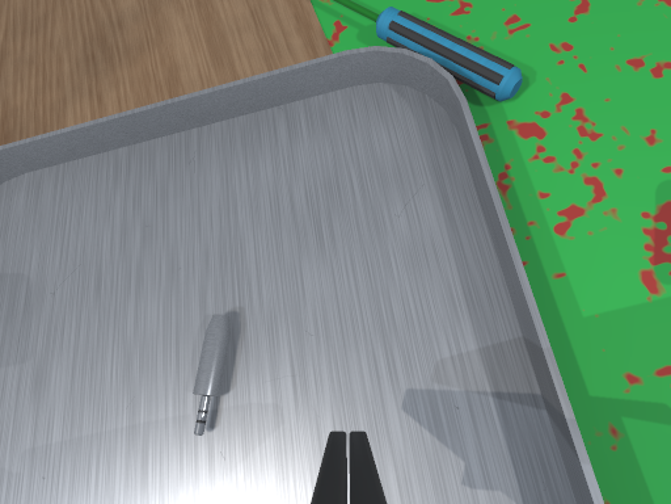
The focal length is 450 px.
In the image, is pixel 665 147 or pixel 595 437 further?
pixel 665 147

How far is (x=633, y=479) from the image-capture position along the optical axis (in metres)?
0.142

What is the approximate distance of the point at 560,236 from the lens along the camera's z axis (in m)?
0.174

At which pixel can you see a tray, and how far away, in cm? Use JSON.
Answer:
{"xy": [309, 282], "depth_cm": 18.4}

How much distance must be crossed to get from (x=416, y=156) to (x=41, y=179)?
192 mm

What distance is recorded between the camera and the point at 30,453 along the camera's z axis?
0.592ft

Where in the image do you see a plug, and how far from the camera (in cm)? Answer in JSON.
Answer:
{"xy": [211, 366], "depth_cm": 16.9}

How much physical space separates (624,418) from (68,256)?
0.774 ft

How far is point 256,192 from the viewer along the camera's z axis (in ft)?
0.673

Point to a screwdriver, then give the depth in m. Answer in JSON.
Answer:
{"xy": [446, 51], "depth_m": 0.199}

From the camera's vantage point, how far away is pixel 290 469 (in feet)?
0.522

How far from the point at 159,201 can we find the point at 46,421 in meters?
0.104

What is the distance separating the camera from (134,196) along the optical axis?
0.218 metres

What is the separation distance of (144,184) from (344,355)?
13.0 centimetres

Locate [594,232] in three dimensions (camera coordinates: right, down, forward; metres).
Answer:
(0.099, -0.007, 0.172)

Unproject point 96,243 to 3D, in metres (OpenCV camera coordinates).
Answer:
(-0.113, -0.004, 0.212)

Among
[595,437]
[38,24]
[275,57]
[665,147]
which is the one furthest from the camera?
[38,24]

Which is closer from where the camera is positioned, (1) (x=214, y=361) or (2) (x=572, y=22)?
(1) (x=214, y=361)

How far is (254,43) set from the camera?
24.5 centimetres

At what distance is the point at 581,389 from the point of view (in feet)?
0.504
